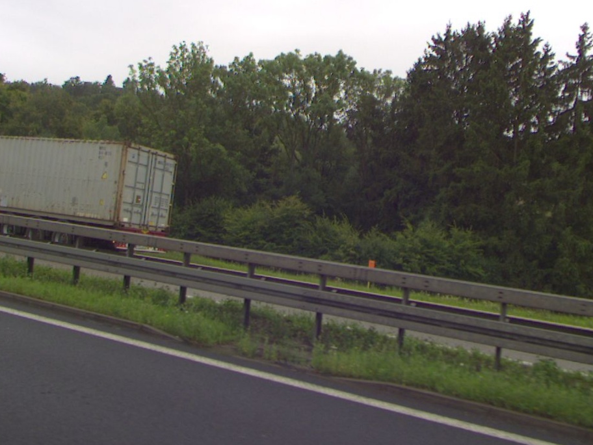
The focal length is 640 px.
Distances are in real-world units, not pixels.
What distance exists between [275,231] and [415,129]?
20.2 m

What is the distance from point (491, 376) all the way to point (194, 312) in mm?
4377

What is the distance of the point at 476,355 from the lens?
9537 mm

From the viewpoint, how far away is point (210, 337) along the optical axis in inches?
362

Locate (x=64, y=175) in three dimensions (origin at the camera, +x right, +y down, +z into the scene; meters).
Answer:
(-7.67, -1.46, 21.33)

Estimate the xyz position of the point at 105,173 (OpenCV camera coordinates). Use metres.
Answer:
(-6.08, -1.50, 20.51)

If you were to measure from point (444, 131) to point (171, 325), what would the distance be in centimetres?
4329

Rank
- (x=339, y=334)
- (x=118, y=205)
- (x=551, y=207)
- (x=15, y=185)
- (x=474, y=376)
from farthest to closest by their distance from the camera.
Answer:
1. (x=551, y=207)
2. (x=15, y=185)
3. (x=118, y=205)
4. (x=339, y=334)
5. (x=474, y=376)

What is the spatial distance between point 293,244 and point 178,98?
18702 mm

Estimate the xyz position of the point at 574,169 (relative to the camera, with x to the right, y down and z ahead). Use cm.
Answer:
(1874, -343, 4325)

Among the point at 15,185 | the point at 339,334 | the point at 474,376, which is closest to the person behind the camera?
the point at 474,376

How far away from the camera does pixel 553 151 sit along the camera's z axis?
1882 inches

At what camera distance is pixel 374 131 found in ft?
189

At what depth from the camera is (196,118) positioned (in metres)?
51.0

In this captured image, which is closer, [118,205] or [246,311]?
[246,311]

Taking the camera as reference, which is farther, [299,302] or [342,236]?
[342,236]

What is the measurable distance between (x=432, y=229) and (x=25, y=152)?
26115mm

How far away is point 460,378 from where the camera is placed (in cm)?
761

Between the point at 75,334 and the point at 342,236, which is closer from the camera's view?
the point at 75,334

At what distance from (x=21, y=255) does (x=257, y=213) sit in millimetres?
32818

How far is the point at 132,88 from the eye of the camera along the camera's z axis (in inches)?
2153

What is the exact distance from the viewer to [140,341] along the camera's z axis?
850 centimetres

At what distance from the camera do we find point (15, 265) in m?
13.8
